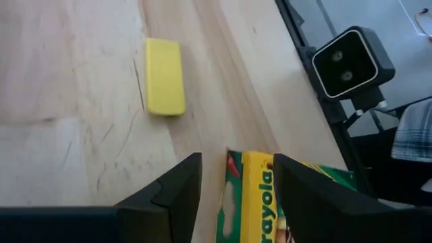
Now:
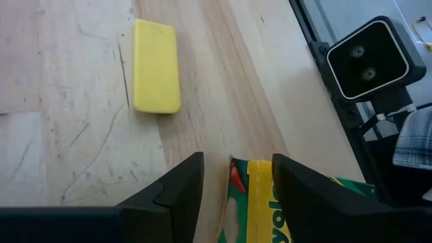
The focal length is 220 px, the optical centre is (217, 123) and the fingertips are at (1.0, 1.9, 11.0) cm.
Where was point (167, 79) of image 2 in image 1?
[173, 87]
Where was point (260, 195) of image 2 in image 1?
[252, 180]
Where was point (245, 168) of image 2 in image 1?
[239, 158]
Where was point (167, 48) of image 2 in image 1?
[173, 61]
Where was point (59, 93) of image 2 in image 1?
[90, 101]
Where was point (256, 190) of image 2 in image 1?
[248, 176]
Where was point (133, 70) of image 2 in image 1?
[147, 81]
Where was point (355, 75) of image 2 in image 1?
[336, 76]
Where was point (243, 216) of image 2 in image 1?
[238, 197]
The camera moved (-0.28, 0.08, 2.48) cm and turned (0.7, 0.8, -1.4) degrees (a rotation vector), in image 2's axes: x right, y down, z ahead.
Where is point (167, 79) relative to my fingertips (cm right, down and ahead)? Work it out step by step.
Same point in image 1: (173, 87)
Lens distortion: small
With the camera's turn undone = (173, 87) rotated by (-0.7, -0.8, 1.4) degrees = (171, 89)
Disparity in y = 89 - 79 = 10 px
Pixels from centre = 89 - 123 = -34 px
Depth = (focal length * move down - pixels from centre * move ahead) / disparity = (220 * 0.08 - (-34) * 2.48) / 10 = (17.6 - (-84.32)) / 10 = 101.92 / 10 = 10.2 cm
Right of the camera = (x - centre x) * depth / focal length = (167 - 217) * 10.2 / 220 = -2.3 cm
Down from the camera = (y - centre y) * depth / focal length = (79 - 123) * 10.2 / 220 = -2.0 cm
From the fingertips = (right, down, depth) - fingertips = (-2.3, -2.0, 10.2) - (1.0, 1.9, 11.0) = (-3.3, -3.9, -0.8) cm
Would the fingertips close on that exact spot? no
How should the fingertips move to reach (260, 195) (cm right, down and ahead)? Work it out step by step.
Same point in image 1: (252, 180)
Lens distortion: small, but the point shifts too little to triangulate reliably
Depth by eye: about 10.5 cm
Right of the camera = (x - centre x) * depth / focal length = (260 - 217) * 10.5 / 220 = 2.1 cm
Down from the camera = (y - centre y) * depth / focal length = (195 - 123) * 10.5 / 220 = 3.4 cm
From the fingertips = (right, down, depth) - fingertips = (2.1, 3.4, 10.5) - (1.0, 1.9, 11.0) = (1.1, 1.5, -0.5) cm
Would the fingertips close on that exact spot? maybe
